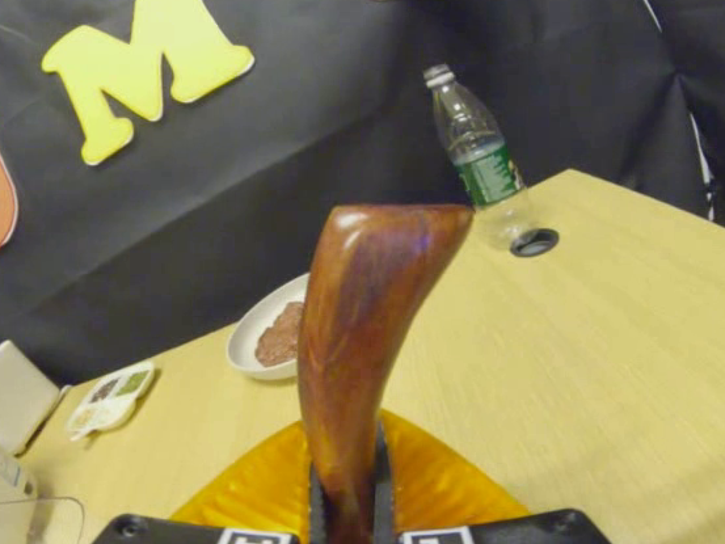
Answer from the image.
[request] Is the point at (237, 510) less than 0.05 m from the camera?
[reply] nope
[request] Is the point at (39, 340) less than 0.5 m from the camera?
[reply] nope
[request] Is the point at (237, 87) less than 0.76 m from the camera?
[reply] yep
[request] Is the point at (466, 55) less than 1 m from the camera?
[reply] yep
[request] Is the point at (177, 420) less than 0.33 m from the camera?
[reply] nope
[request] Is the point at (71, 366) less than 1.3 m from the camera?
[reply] yep
